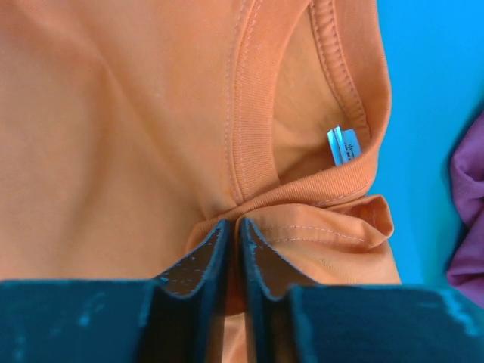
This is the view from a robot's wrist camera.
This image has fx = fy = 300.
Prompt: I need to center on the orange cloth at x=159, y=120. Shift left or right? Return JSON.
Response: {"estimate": "left"}

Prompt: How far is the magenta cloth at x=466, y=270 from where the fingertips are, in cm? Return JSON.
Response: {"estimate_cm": 17}

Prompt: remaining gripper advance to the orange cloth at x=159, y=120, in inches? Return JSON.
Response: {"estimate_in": 1}

